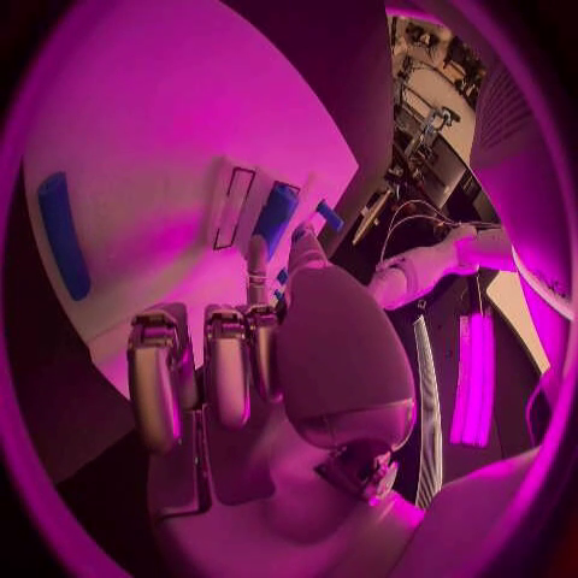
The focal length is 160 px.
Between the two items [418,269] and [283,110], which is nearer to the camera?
[283,110]

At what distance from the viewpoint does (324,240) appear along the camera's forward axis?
0.44 meters

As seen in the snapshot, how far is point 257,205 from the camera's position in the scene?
11.9cm

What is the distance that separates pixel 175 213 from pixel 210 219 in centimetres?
2.9

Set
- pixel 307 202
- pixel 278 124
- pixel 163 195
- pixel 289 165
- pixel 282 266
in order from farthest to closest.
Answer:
pixel 282 266
pixel 307 202
pixel 289 165
pixel 278 124
pixel 163 195

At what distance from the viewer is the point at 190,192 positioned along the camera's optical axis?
8.4cm

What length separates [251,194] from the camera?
10.8 centimetres

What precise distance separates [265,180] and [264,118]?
0.117 ft

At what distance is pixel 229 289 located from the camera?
0.653 feet

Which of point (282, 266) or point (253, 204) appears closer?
point (253, 204)

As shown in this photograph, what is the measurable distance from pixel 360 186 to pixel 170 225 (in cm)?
42.5

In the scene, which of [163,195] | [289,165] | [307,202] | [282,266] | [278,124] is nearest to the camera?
[163,195]

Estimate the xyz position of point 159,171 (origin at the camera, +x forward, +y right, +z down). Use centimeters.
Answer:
(6.1, -6.6, -4.9)

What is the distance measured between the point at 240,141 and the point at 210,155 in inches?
0.85

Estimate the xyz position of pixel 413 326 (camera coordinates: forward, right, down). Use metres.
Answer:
(2.509, 2.480, 0.588)

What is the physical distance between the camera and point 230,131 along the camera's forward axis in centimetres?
7.7

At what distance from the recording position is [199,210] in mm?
97

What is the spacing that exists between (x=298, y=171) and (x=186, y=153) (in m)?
0.11

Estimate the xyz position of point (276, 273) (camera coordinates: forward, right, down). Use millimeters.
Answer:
(285, -15, -21)

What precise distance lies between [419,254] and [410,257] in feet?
0.10

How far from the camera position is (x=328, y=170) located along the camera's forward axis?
0.19 meters

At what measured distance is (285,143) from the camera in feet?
0.37

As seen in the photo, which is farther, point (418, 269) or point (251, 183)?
point (418, 269)
